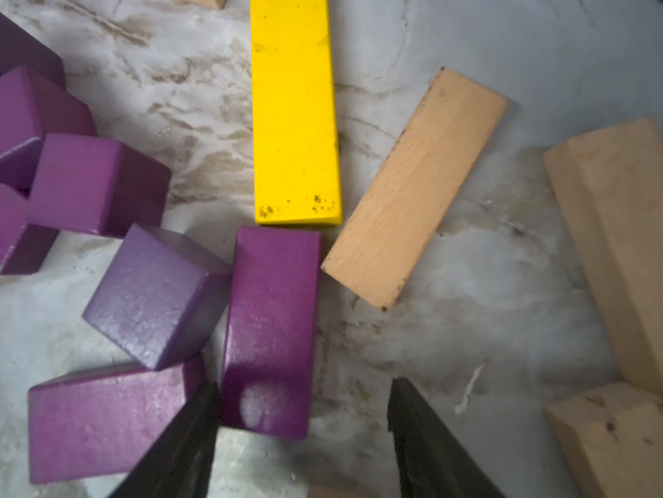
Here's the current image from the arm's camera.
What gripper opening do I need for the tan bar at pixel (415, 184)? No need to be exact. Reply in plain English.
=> For the tan bar at pixel (415, 184), the width is 24 mm.
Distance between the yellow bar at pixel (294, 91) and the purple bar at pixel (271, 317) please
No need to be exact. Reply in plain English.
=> The straight-line distance between the yellow bar at pixel (294, 91) and the purple bar at pixel (271, 317) is 72 mm.
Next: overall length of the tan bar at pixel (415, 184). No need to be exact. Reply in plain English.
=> At full length, the tan bar at pixel (415, 184) measures close to 75 mm.
